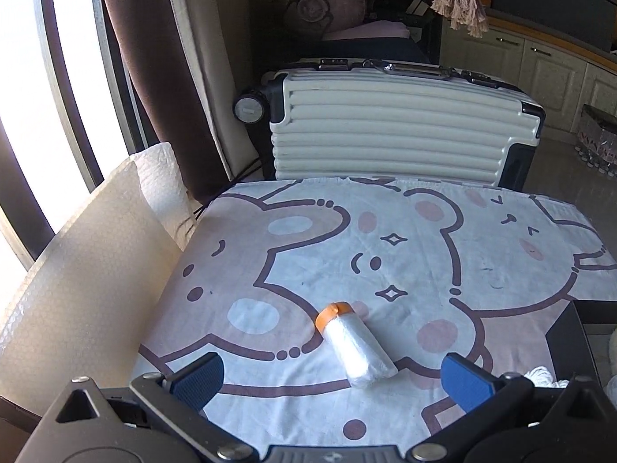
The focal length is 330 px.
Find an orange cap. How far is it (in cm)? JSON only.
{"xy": [334, 314], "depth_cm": 32.6}
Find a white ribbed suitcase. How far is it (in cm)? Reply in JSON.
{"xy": [398, 129], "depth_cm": 49.3}
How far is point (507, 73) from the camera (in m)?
1.034
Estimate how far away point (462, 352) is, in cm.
33.4
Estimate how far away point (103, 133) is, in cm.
40.7
